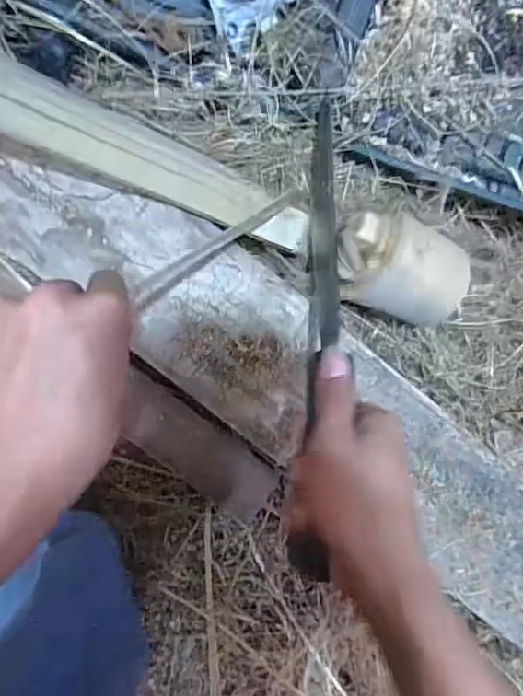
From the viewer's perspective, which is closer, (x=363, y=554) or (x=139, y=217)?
(x=363, y=554)

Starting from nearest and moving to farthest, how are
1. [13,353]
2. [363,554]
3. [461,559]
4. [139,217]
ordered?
1. [13,353]
2. [363,554]
3. [139,217]
4. [461,559]

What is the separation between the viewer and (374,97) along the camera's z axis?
1.603 ft

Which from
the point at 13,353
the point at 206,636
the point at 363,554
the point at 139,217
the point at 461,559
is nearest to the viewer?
the point at 13,353

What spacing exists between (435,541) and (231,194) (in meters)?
0.323

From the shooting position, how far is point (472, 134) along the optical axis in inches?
19.49

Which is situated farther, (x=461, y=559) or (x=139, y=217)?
(x=461, y=559)

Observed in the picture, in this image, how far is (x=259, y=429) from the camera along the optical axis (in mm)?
441

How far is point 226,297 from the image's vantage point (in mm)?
426

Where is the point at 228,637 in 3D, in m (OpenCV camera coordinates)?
(-0.029, 0.256, 0.510)

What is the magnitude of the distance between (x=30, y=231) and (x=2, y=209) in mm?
25

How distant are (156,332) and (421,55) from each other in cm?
34.3

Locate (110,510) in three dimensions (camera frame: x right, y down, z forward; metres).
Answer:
(-0.130, 0.139, 0.490)

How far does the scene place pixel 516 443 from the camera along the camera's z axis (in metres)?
0.554

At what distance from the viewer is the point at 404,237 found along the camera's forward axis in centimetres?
42.2

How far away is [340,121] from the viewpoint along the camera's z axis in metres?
0.483

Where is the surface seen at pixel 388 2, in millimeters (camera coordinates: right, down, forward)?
(113, -308, 482)

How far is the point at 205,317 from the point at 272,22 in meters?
0.252

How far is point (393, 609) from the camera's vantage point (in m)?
0.281

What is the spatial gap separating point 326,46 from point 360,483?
36.7 centimetres

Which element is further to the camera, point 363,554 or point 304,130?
point 304,130

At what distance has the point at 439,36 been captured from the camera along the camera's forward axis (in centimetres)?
48.9

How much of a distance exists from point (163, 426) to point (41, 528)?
0.244 meters
